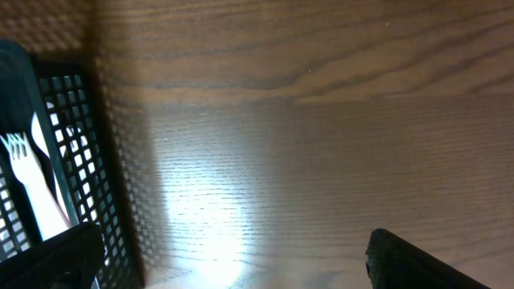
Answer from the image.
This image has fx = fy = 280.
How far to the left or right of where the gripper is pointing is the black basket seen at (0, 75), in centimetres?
That's 21.6 cm left.
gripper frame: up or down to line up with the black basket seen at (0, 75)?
It's up.
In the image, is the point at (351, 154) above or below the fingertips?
The point at (351, 154) appears above the fingertips in the image.
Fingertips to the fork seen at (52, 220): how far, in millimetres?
My estimate: 276 mm.
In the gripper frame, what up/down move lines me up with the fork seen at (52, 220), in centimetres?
Shift 12.3 cm down.
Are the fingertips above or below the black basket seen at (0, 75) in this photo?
The fingertips appear below the black basket seen at (0, 75) in the photo.
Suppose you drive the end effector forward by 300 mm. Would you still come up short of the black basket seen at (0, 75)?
No
